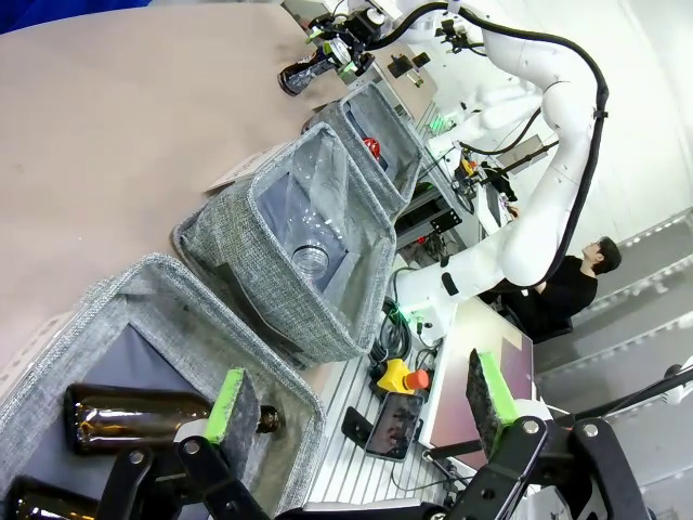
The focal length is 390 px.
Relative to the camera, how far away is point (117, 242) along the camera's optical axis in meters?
0.33

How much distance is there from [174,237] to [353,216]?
1.026 ft

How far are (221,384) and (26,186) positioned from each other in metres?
0.27

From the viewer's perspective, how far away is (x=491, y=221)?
2086 millimetres

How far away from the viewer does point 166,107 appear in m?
0.44

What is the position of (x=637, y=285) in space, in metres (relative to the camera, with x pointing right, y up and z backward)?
(2.351, -0.158, -2.573)

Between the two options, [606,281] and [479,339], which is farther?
[606,281]

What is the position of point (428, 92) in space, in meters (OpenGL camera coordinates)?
(0.516, 1.096, -2.292)

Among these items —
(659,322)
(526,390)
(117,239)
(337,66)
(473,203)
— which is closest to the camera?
(117,239)

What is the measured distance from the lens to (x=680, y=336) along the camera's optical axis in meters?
2.07

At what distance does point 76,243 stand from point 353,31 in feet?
2.18

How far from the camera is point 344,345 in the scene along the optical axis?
0.40m

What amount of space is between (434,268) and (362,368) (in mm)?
310

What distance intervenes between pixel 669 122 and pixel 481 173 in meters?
2.04

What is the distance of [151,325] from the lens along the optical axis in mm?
317

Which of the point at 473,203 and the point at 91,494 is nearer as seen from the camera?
the point at 91,494

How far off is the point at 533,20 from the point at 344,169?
296.8 centimetres

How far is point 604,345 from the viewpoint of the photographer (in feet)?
8.55

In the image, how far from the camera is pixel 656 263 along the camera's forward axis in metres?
2.52

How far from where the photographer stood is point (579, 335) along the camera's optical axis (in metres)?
2.84

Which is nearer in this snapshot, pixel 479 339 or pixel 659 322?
pixel 479 339

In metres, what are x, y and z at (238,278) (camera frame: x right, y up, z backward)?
(-0.102, -0.012, -0.362)

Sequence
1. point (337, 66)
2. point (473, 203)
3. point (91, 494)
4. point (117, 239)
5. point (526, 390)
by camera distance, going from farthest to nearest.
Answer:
point (473, 203)
point (526, 390)
point (337, 66)
point (117, 239)
point (91, 494)
